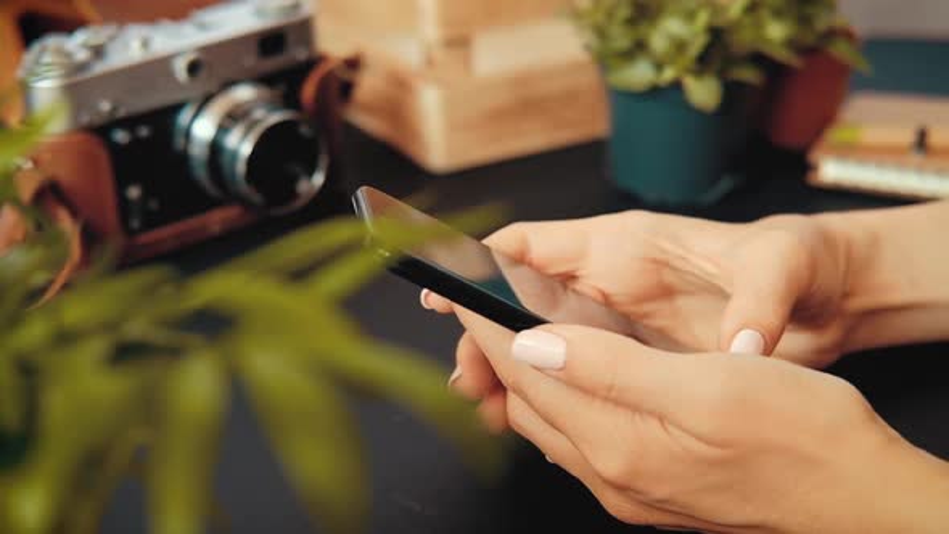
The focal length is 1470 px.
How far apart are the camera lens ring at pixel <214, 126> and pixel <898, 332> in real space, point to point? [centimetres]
In the real scene, the camera lens ring at pixel <214, 126> and pixel <898, 332> are separated by 31.8 cm, point to point.
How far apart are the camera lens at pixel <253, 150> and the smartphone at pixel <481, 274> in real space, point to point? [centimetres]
In the real scene, the camera lens at pixel <253, 150> and the smartphone at pixel <481, 274> are separated by 20.1 cm, point to point.
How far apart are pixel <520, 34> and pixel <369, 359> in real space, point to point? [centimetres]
In the real scene, pixel <520, 34> and pixel <369, 359> are separated by 45.3 cm, point to point.
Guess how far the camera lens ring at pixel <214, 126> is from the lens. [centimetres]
Measured from the camera, the camera lens ring at pixel <214, 126> is 67.9 cm away.
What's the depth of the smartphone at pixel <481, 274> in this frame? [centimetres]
Relative to the camera, the smartphone at pixel <481, 274> sits at a depth of 51.3 cm.
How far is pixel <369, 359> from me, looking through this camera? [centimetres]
Relative to the camera, pixel <369, 359> sits at a depth of 35.7 cm.
